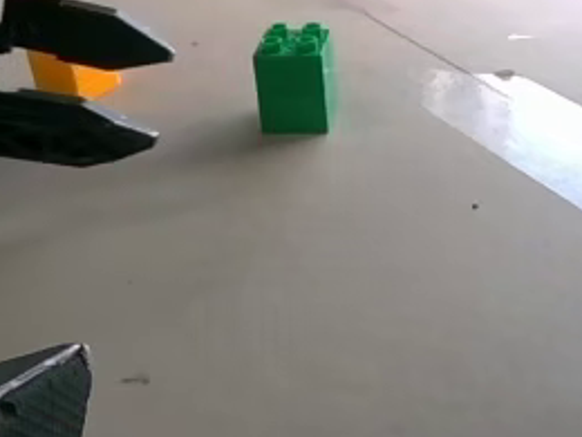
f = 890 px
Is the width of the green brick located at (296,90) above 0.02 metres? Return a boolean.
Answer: True
